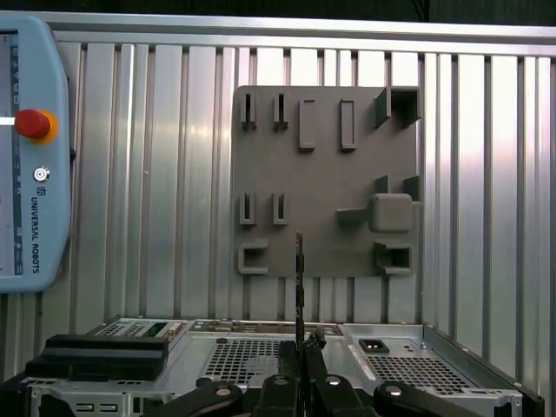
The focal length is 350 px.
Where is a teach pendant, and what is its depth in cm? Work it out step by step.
Position in the image: (26, 156)
Edge pixels: (35, 18), (35, 291)
Size in pixels = 291 - 18 = 273 px
Actual size: about 28.9 cm
Distance from the camera = focal length * actual size / size in pixels = 350 * 28.9 / 273 = 37.1 cm
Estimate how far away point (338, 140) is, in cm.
39.0
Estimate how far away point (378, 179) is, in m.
0.381
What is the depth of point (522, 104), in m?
0.403
